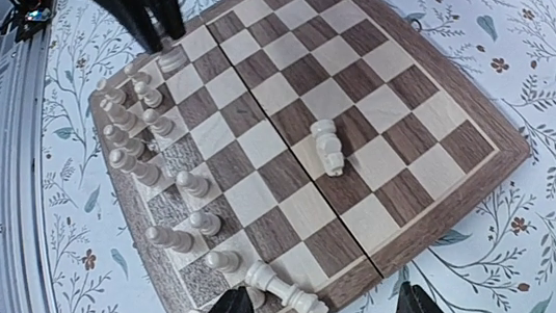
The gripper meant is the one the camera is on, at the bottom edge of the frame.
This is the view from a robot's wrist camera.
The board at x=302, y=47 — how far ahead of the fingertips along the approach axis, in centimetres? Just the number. 22.8
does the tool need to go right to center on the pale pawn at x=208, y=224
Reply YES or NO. NO
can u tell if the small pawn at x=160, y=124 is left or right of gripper left
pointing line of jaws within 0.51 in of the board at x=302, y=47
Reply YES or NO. NO
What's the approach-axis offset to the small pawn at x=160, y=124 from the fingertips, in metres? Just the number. 0.178
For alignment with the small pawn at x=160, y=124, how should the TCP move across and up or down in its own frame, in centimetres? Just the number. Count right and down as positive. [-12.6, 2.7]
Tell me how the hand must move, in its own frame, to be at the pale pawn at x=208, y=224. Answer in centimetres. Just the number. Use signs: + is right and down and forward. [-7.4, 7.0, 11.2]
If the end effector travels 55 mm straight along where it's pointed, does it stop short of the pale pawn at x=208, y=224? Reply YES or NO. YES
